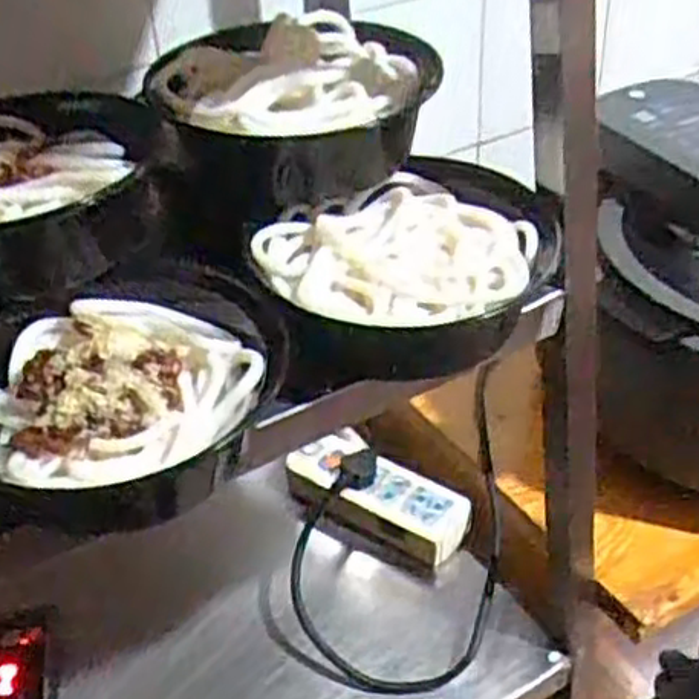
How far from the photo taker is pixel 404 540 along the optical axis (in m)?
0.815

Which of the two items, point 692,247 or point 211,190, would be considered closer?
point 211,190

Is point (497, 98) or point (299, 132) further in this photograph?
point (497, 98)

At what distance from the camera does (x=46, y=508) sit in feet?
1.433

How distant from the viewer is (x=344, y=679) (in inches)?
28.40

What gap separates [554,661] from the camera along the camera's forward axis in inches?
28.75

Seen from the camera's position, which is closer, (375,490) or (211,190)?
(211,190)

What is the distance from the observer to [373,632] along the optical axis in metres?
0.768

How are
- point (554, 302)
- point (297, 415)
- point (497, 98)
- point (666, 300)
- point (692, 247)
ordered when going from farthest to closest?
point (497, 98) > point (692, 247) > point (666, 300) > point (554, 302) > point (297, 415)

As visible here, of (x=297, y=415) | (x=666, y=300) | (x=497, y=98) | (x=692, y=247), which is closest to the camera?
(x=297, y=415)

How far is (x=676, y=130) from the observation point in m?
0.804

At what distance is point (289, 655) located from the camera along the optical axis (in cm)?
74.9

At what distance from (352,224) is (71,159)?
0.521 ft

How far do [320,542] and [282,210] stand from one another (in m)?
0.374

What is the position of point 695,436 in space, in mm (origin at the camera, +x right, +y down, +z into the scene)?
(251, 63, 707)

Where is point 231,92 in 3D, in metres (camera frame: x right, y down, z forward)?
(-0.066, -0.145, 0.567)

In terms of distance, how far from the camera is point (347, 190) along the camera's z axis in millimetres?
572

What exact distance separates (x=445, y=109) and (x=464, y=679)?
2.295ft

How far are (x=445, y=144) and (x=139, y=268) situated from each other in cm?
83.7

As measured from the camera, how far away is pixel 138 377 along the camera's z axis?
1.528ft

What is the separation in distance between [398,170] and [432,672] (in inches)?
15.07

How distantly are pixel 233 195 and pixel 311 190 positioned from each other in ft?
0.145

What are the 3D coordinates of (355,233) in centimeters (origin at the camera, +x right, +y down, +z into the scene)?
(0.4, -6.7, 57.1)
